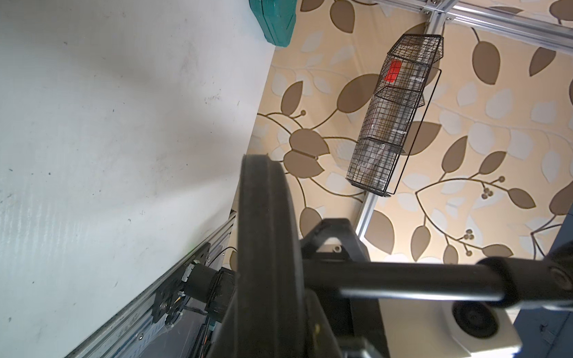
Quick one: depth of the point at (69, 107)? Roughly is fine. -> 0.16m.
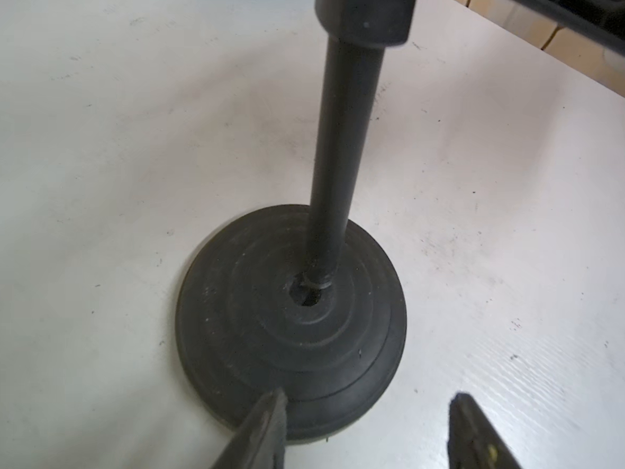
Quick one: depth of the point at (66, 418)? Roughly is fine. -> 0.16m.
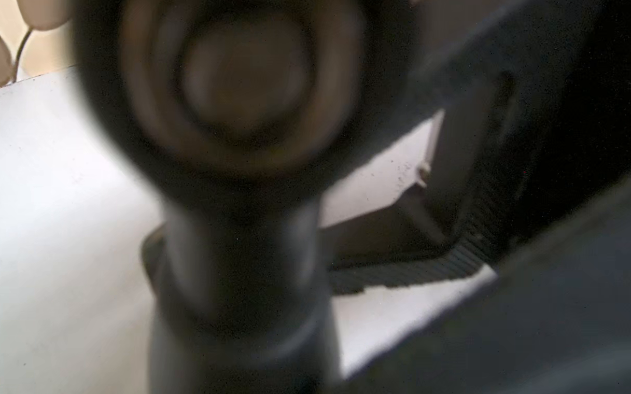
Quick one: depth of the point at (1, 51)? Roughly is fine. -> 0.34m.
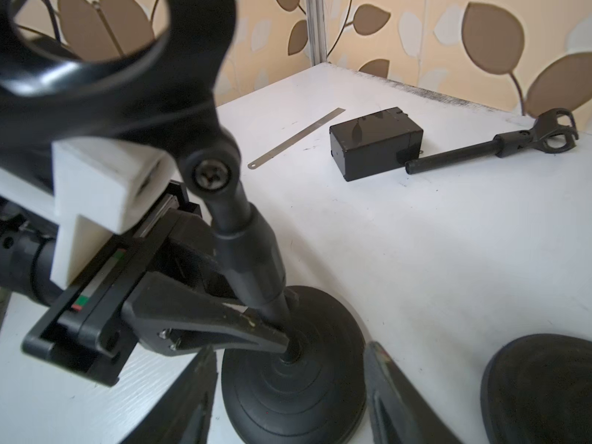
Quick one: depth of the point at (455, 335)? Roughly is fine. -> 0.20m.
